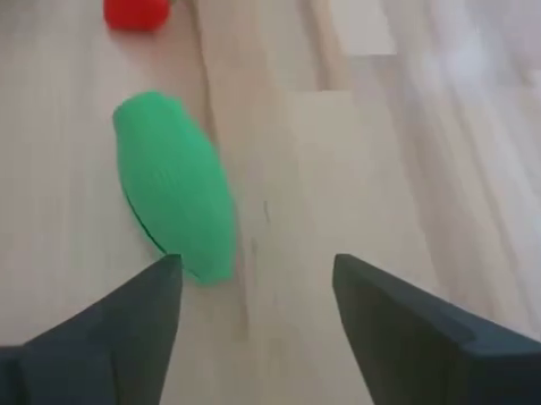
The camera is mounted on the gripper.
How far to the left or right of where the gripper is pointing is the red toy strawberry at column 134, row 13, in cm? Left: 6.4 cm
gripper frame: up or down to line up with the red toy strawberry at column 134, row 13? Up
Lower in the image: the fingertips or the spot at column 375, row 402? The spot at column 375, row 402
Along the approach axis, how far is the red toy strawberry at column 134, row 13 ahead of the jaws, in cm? Approximately 14.0 cm
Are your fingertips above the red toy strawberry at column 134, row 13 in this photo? No
